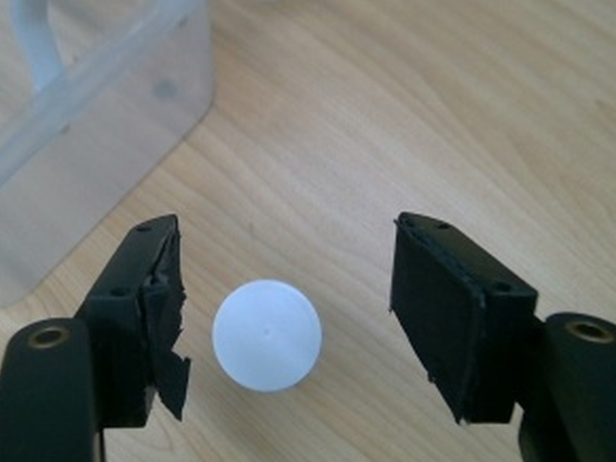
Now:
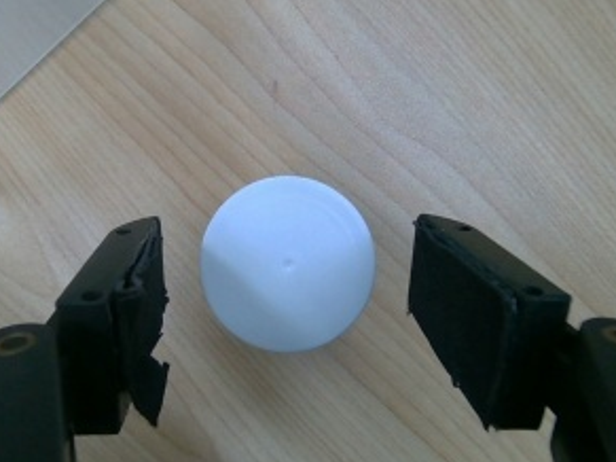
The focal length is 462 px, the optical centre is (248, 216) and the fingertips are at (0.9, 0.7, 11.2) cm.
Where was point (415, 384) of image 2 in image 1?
[381, 432]
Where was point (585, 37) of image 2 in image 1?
[449, 174]
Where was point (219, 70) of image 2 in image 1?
[212, 221]
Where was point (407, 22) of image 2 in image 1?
[332, 178]
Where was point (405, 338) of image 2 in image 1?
[367, 396]
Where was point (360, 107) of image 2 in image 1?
[310, 234]
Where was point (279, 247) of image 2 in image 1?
[260, 322]
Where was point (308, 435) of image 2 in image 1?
out of view
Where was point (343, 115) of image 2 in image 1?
[299, 241]
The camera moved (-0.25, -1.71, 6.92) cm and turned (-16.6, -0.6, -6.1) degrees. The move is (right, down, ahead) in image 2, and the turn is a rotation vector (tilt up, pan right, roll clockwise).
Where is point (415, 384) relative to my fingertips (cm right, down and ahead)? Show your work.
In image 1: (381, 432)
Lens distortion: small
Corrected for the turn = (381, 432) rotated by (16.6, 0.6, 6.1) degrees = (359, 297)
Shift in y = 297 - 384 = -87 px
Pixels from centre = 297 - 216 = 81 px
Depth = (focal length * move down - pixels from centre * move ahead) / shift = (462 * (-1.71) - 81 * 6.92) / (-87) = (-790.02 - 560.52) / (-87) = -1350.54 / (-87) = 15.5 cm
Right of the camera = (x - centre x) * depth / focal length = (415 - 248) * 15.5 / 462 = 5.6 cm
Down from the camera = (y - centre y) * depth / focal length = (384 - 216) * 15.5 / 462 = 5.6 cm
Offset = (right, down, depth) - fingertips = (5.6, 5.6, 15.5) - (0.9, 0.7, 11.2) = (4.7, 4.9, 4.3) cm
Between the fingers? no
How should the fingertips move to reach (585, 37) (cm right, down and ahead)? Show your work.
In image 1: (449, 174)
Lens distortion: small
Corrected for the turn = (449, 174) rotated by (16.6, 0.6, 6.1) degrees = (479, 55)
Shift in x = 479 - 585 = -106 px
Pixels from centre = 479 - 248 = 231 px
Depth = (focal length * move right - pixels from centre * move ahead) / shift = (462 * (-0.25) - 231 * 6.92) / (-106) = (-115.5 - 1598.52) / (-106) = -1714.02 / (-106) = 16.2 cm
Right of the camera = (x - centre x) * depth / focal length = (585 - 248) * 16.2 / 462 = 11.8 cm
Down from the camera = (y - centre y) * depth / focal length = (37 - 216) * 16.2 / 462 = -6.3 cm
Offset = (right, down, depth) - fingertips = (11.8, -6.3, 16.2) - (0.9, 0.7, 11.2) = (10.9, -7.0, 5.0) cm
Between the fingers? no
